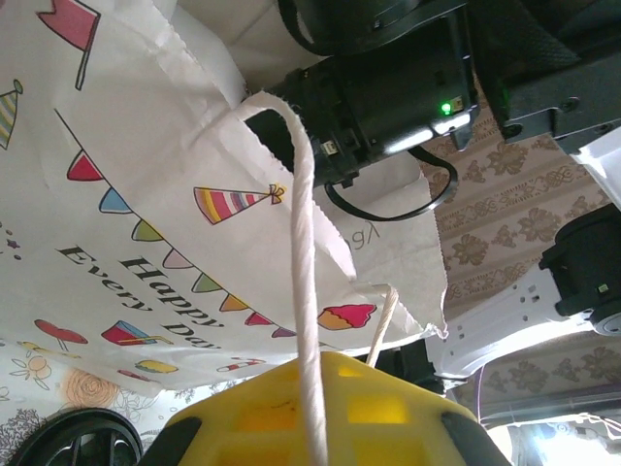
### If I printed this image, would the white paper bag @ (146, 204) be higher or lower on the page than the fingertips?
Higher.

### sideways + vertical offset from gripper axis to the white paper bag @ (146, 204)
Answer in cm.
Left: 5.3 centimeters; up: 3.0 centimeters.

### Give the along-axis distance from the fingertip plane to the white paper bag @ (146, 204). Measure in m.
0.037 meters.

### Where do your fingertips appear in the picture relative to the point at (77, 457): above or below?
Above.

